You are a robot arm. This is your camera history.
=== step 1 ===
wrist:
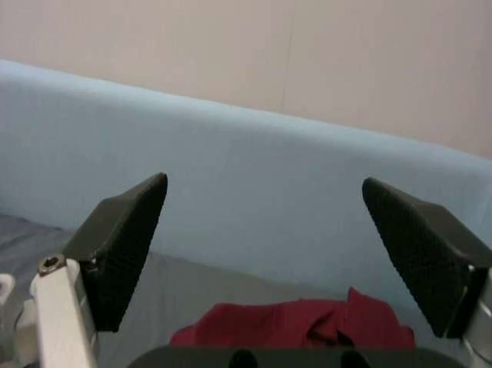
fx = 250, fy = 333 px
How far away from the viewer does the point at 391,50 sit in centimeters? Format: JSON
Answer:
{"value_cm": 63.6}
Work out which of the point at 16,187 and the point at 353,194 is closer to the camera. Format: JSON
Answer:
{"value": "point at 353,194"}
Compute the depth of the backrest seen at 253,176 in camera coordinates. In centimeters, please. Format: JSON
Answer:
{"value_cm": 61.1}
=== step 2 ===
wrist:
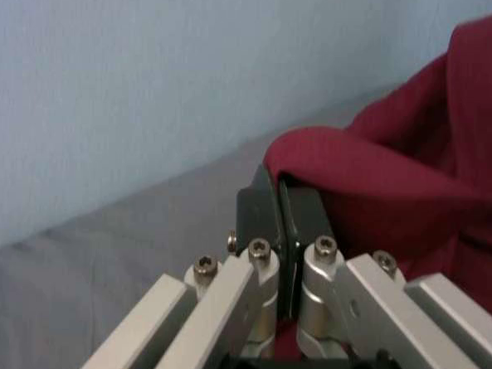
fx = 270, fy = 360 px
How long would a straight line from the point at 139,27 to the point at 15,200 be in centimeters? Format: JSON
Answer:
{"value_cm": 29.3}
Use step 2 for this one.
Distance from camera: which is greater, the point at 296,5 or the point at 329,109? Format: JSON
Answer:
{"value": "point at 329,109"}
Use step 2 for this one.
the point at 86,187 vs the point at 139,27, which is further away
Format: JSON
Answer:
{"value": "point at 86,187"}
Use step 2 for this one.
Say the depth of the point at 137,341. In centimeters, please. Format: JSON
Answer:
{"value_cm": 6.4}
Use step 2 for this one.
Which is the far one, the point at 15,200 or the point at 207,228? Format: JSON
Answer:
{"value": "point at 15,200"}
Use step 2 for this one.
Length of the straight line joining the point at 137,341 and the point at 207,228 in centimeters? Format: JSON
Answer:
{"value_cm": 28.3}
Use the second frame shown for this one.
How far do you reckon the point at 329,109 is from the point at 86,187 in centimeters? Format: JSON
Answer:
{"value_cm": 48.8}
